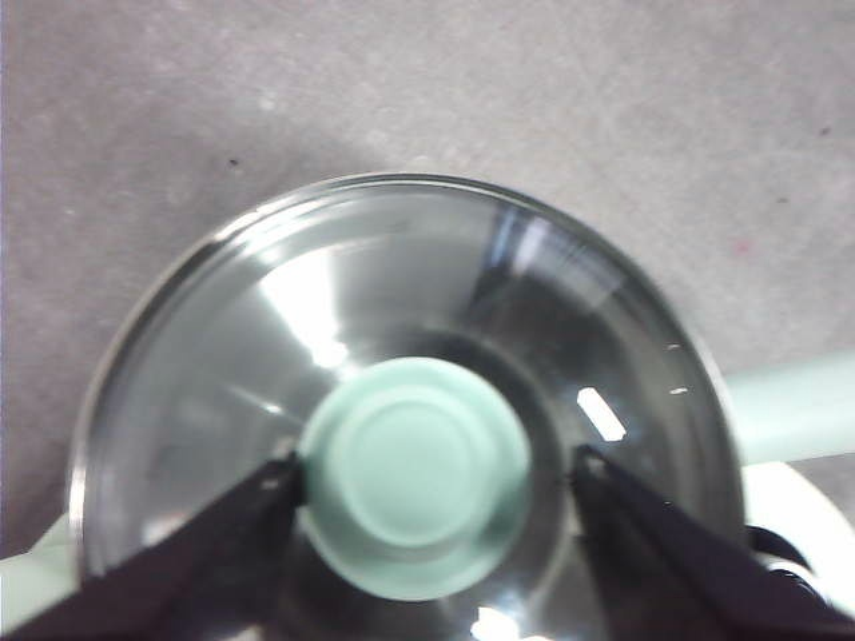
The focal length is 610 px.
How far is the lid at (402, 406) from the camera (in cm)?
14.8
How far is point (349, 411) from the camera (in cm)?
11.2
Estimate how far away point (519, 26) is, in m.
0.351
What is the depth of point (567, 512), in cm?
14.6
